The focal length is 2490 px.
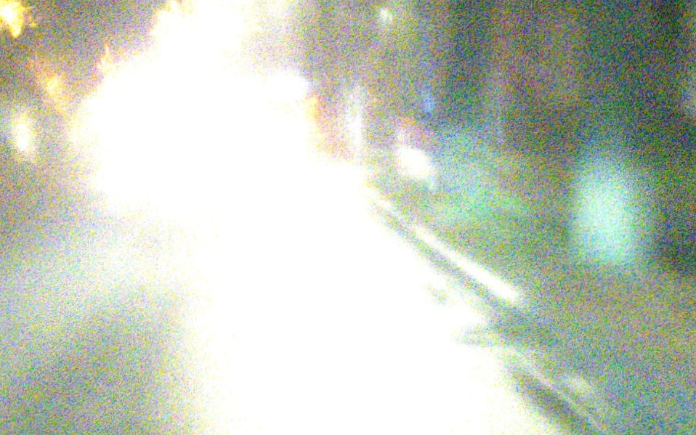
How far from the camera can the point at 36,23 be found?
69.5 meters

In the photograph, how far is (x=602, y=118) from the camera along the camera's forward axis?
1818 cm

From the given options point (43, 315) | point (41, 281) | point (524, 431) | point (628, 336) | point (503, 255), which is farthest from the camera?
point (503, 255)

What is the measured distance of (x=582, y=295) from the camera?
16789mm

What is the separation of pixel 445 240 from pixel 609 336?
10.5m

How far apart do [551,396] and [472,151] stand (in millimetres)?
16128

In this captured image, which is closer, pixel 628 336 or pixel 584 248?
pixel 628 336

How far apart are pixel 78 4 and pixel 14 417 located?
192 ft

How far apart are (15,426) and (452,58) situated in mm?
23536

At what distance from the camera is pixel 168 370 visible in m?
13.1

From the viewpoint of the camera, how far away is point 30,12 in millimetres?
69165

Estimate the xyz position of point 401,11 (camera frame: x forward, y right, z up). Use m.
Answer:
(40.45, 0.87, 3.33)

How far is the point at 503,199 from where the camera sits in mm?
28207

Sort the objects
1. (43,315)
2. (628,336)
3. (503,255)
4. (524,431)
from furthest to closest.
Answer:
(503,255) > (43,315) > (628,336) > (524,431)

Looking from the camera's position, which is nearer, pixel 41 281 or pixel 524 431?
pixel 524 431

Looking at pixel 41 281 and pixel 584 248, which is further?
pixel 584 248

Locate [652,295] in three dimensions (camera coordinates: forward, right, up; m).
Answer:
(16.33, 1.99, -0.50)

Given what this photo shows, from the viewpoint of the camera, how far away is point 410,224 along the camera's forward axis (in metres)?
27.7

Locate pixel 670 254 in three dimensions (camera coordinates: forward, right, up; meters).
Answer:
(18.12, 2.33, -0.27)

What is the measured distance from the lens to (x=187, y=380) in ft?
42.6

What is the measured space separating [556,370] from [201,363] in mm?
2058

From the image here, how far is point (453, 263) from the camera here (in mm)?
21547

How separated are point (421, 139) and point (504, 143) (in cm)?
576
